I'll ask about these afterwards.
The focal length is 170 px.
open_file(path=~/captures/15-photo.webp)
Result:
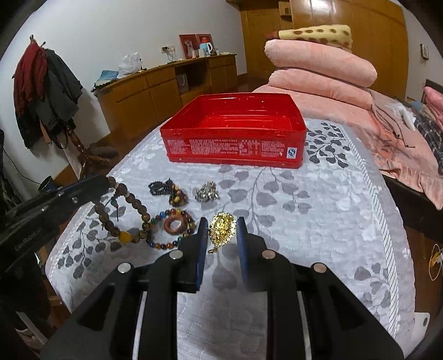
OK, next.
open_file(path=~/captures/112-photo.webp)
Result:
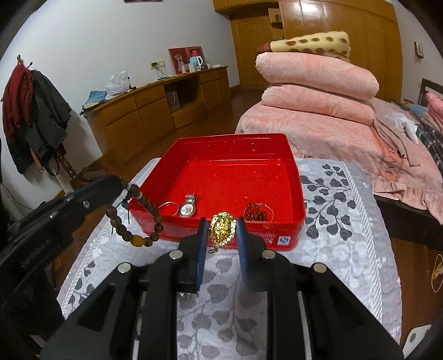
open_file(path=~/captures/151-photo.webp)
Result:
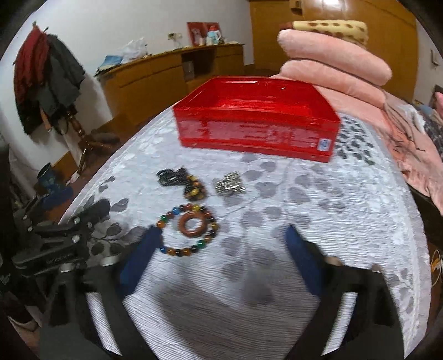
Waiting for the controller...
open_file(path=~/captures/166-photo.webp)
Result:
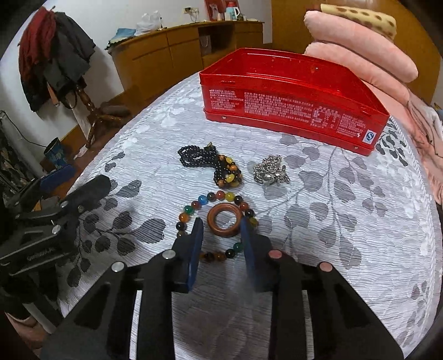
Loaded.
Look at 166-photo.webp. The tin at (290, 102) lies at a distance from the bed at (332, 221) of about 5.1 inches.
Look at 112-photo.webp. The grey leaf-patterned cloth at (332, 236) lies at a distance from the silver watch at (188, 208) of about 9.5 inches.
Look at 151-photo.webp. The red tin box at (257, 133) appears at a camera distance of 8.6 inches.
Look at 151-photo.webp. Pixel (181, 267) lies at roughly 5.4 inches from the camera.
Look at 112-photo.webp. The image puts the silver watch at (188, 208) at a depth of 11.3 inches.
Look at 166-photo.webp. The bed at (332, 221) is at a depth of 4.9 inches.
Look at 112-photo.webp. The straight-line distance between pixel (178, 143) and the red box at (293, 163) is 10.1 inches.
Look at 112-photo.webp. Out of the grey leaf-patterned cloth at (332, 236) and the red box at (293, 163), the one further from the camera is the red box.
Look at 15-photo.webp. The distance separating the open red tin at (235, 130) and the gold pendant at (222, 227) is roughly 6.4 inches.
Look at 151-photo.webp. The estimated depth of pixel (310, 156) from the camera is 8.6 inches.
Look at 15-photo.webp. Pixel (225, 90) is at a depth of 93.7 inches.
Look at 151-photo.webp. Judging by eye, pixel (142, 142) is 11.8 inches from the camera.
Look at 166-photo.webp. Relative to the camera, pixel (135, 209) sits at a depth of 5.9 inches.
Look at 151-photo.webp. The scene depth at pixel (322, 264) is 2.7 inches.
